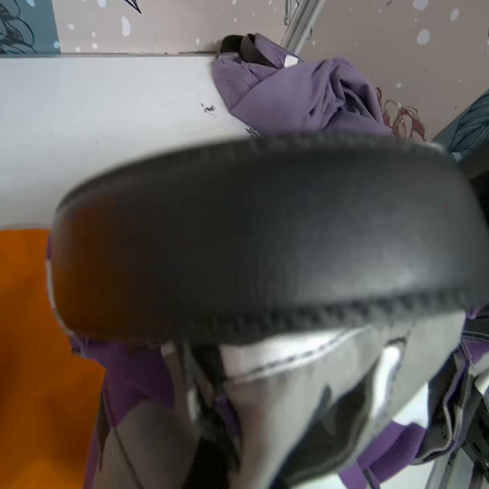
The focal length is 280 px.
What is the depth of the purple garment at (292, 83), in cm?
52.1
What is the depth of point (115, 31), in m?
0.484
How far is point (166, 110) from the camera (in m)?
0.450
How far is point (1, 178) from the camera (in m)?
0.297
